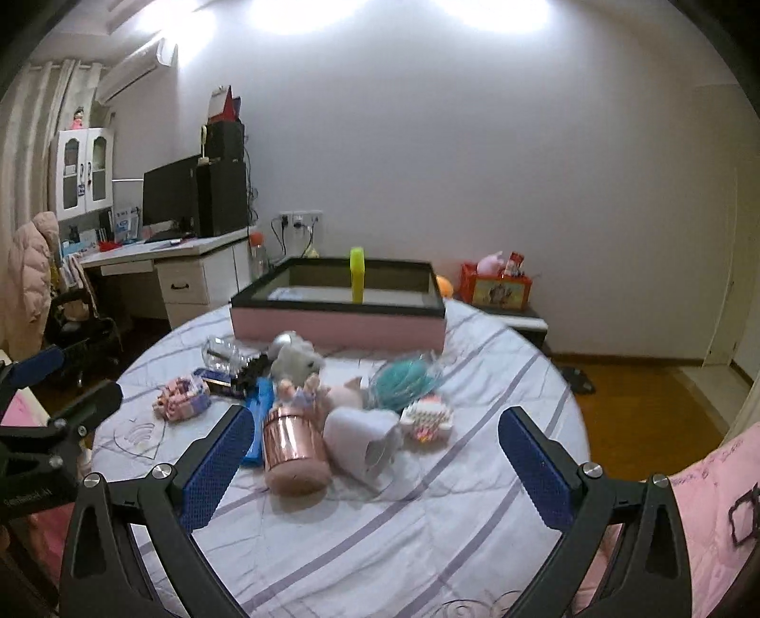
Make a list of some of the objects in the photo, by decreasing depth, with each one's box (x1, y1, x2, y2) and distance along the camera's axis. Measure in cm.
1. black computer monitor: [142, 154, 200, 232]; 123.4 cm
2. black speaker: [192, 159, 248, 238]; 115.1 cm
3. black speaker: [205, 121, 245, 161]; 103.4 cm
4. yellow highlighter: [350, 247, 365, 303]; 38.9 cm
5. pink box: [231, 258, 446, 352]; 33.1 cm
6. gray plush toy: [270, 333, 325, 387]; 27.0 cm
7. teal plastic-wrapped item: [370, 353, 441, 413]; 25.2 cm
8. teal plastic-wrapped item: [241, 377, 275, 466]; 24.3 cm
9. white paper roll: [323, 407, 403, 491]; 17.5 cm
10. rose gold jar: [263, 405, 332, 495]; 16.4 cm

